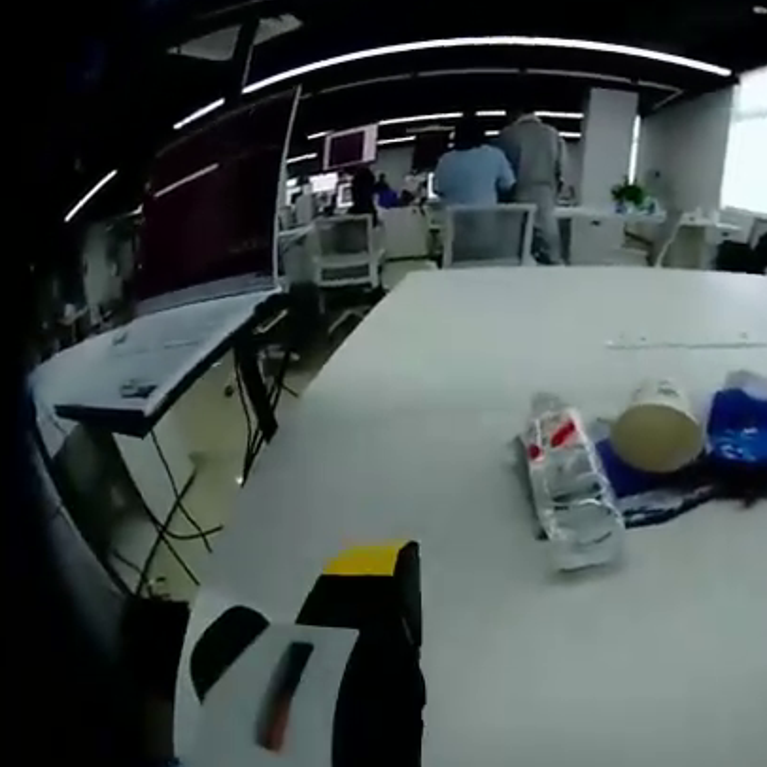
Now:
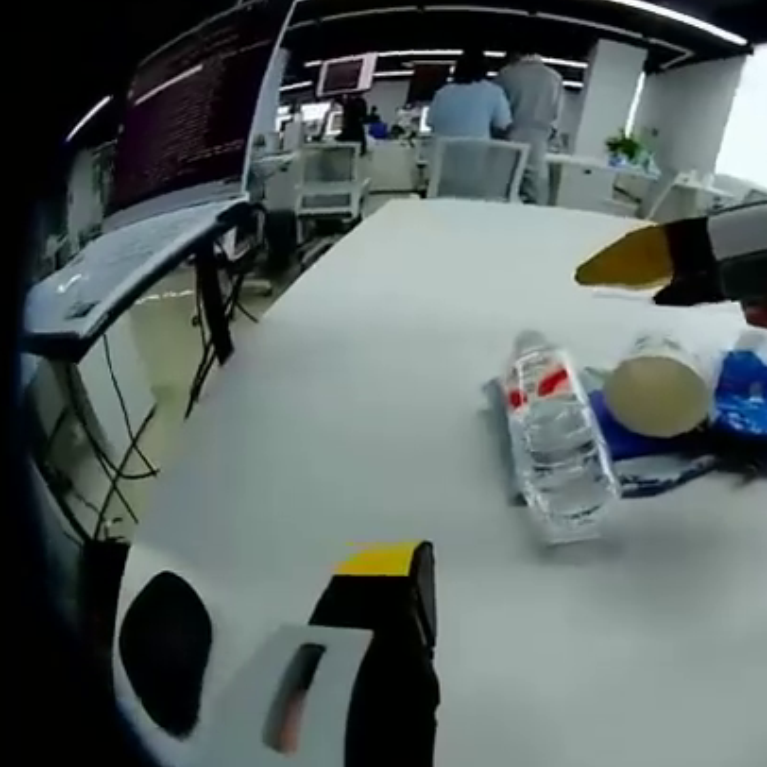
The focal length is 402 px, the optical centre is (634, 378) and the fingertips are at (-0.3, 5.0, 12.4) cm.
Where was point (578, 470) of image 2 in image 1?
[589, 506]
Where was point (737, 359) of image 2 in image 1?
[727, 397]
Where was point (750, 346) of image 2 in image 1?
[738, 384]
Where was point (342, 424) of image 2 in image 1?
[386, 481]
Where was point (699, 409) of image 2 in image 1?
[694, 445]
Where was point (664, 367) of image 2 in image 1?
[657, 413]
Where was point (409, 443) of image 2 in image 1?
[445, 494]
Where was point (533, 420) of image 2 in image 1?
[549, 467]
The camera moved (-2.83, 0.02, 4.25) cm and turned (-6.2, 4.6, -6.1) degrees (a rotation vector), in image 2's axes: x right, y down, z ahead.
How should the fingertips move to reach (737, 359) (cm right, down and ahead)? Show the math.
Match in image 1: (727, 397)
Lens distortion: small
Without the rotation = (727, 397) rotated by (6.2, -4.6, 6.1) degrees = (693, 361)
Shift in x = 693 - 737 = -44 px
Pixels from centre = 693 - 634 = 59 px
Depth = (focal length × move right - pixels from centre × move ahead) / shift = (402 × (-2.83) - 59 × 4.25) / (-44) = (-1137.66 - 250.75) / (-44) = -1388.41 / (-44) = 31.6 cm
Right of the camera ≈ 8.3 cm
Down from the camera ≈ -1.5 cm
Offset = (right, down, depth) - fingertips = (8.3, -1.5, 31.6) - (-0.3, 5.0, 12.4) = (8.6, -6.5, 19.2) cm
Between the fingers? no
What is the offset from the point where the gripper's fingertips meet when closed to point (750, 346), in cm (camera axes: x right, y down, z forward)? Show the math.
Match in image 1: (738, 384)
Lens distortion: small
Without the rotation = (738, 384) rotated by (6.2, -4.6, 6.1) degrees = (706, 350)
Shift in x = 706 - 750 = -44 px
Pixels from centre = 706 - 634 = 72 px
Depth = (focal length × move right - pixels from centre × move ahead) / shift = (402 × (-2.83) - 72 × 4.25) / (-44) = (-1137.66 - 306) / (-44) = -1443.66 / (-44) = 32.8 cm
Right of the camera ≈ 9.8 cm
Down from the camera ≈ -2.7 cm
Offset = (right, down, depth) - fingertips = (9.8, -2.7, 32.8) - (-0.3, 5.0, 12.4) = (10.1, -7.7, 20.4) cm
Between the fingers? no
